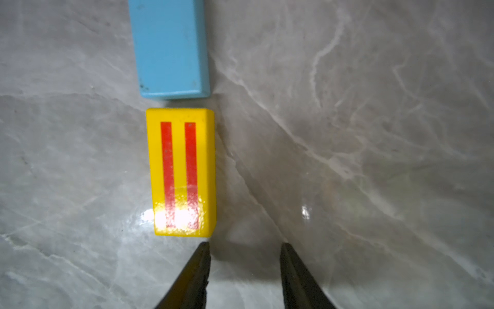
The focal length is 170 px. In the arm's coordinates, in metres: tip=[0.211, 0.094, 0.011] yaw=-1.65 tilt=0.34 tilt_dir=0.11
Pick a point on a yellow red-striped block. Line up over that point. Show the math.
Yellow red-striped block: pixel (181, 129)
Where the gripper would land: (246, 246)
Gap right in the image ≈ -0.029 m
Gap up in the image ≈ 0.063 m
Image right, in the arm's axes = (cos(yaw), sin(yaw)) = (cos(-1.65), sin(-1.65)) = (-0.079, -0.997)
Image up, in the arm's axes = (-sin(yaw), cos(yaw)) = (0.997, -0.079)
Move = gap right × image right + gap up × image up = -0.029 × (-0.079, -0.997) + 0.063 × (0.997, -0.079) = (0.065, 0.024) m
Goal = tip + move = (0.211, 0.094) + (0.065, 0.024) = (0.276, 0.118) m
Length of the move = √(0.065² + 0.024²) = 0.069 m
Lined up before the move (within 0.02 m)? 0.069 ≥ 0.02, so no
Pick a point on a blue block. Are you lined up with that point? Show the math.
Blue block: pixel (168, 24)
Where the gripper would land: (246, 246)
Gap right in the image ≈ -0.032 m
Gap up in the image ≈ 0.104 m
Image right, in the arm's axes = (cos(yaw), sin(yaw)) = (cos(-1.65), sin(-1.65)) = (-0.079, -0.997)
Image up, in the arm's axes = (-sin(yaw), cos(yaw)) = (0.997, -0.079)
Move = gap right × image right + gap up × image up = -0.032 × (-0.079, -0.997) + 0.104 × (0.997, -0.079) = (0.106, 0.024) m
Goal = tip + move = (0.211, 0.094) + (0.106, 0.024) = (0.317, 0.118) m
Length of the move = √(0.106² + 0.024²) = 0.109 m
Lined up (within 0.02 m)? 0.109 ≥ 0.02, so no
